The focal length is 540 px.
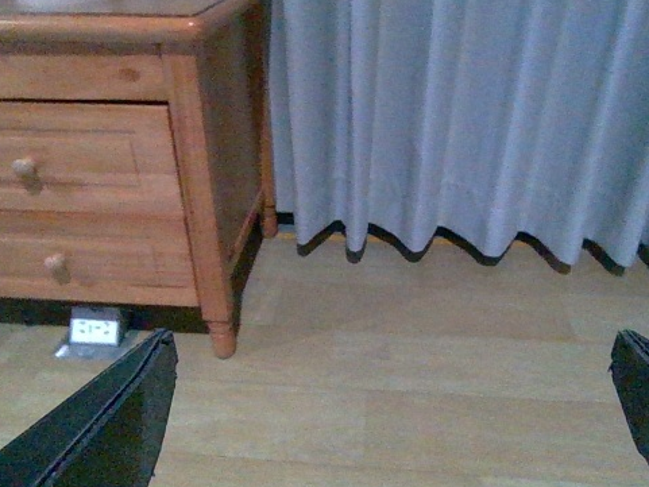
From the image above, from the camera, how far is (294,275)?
1023mm

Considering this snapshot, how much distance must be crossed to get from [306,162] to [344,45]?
203 mm

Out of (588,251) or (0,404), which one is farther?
(588,251)

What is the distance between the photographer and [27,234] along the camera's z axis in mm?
715

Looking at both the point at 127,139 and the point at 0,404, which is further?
the point at 0,404

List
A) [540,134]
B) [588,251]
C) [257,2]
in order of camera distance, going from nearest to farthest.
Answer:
[257,2]
[540,134]
[588,251]

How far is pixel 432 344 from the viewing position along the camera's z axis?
857 millimetres

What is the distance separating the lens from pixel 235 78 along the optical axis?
2.450 ft

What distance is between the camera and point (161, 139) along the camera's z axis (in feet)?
2.05

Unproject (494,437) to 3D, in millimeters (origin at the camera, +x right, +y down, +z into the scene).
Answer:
(225, 257, 706)

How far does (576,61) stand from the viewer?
2.600 feet

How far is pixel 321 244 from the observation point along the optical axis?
1.11 meters

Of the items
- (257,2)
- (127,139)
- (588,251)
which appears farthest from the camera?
(588,251)

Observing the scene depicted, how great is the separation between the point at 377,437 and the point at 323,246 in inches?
18.51

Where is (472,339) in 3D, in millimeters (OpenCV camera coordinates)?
(240, 155, 862)

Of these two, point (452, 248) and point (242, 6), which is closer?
point (242, 6)

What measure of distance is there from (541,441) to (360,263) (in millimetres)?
469

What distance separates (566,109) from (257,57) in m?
0.50

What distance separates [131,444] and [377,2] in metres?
0.80

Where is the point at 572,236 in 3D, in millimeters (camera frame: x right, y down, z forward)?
(422, -12, 895)

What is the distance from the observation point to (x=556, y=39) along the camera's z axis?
2.561 feet

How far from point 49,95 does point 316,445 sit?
1.749ft

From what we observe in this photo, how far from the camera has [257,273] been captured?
1035 millimetres
